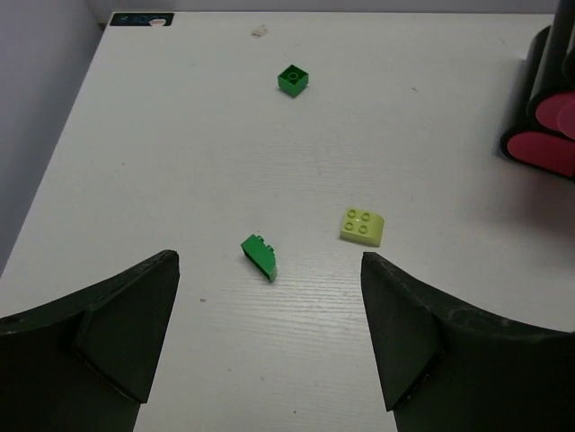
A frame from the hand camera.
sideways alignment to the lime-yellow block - Right: 0.096 m.
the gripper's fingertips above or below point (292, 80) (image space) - Below.
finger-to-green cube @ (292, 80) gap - 0.409 m.
